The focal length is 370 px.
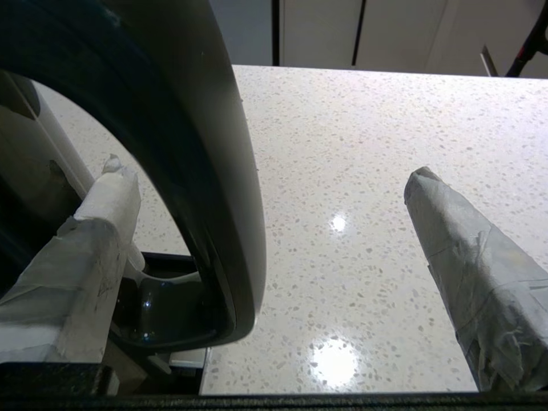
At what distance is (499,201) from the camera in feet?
1.06

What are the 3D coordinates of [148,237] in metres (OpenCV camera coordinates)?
(-0.098, 0.025, 0.280)

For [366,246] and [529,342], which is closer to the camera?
[529,342]

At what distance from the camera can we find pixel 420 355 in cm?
24.1

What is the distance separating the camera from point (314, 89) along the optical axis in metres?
0.42

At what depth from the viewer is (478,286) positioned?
8.5 cm

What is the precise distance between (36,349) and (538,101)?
1.593 ft

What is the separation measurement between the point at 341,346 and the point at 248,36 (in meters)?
1.43

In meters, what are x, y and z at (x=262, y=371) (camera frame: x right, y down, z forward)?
(-0.008, 0.107, 0.238)

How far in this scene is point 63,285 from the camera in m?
0.07

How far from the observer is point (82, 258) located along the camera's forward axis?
0.261ft

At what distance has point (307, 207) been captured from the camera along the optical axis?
319mm

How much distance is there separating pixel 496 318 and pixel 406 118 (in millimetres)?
338

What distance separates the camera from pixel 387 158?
1.151ft

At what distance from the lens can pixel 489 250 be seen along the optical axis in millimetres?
89

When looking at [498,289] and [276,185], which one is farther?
[276,185]

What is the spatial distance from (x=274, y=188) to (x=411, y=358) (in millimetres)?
170

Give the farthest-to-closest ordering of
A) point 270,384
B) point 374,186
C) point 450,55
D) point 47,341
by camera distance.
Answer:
point 450,55 > point 374,186 > point 270,384 > point 47,341

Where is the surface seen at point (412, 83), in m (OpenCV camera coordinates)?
(0.155, -0.138, 0.427)

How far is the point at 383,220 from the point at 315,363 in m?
0.13

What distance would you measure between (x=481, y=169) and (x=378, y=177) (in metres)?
0.10

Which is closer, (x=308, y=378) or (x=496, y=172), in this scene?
(x=308, y=378)

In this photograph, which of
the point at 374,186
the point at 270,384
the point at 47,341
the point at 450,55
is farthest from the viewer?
the point at 450,55
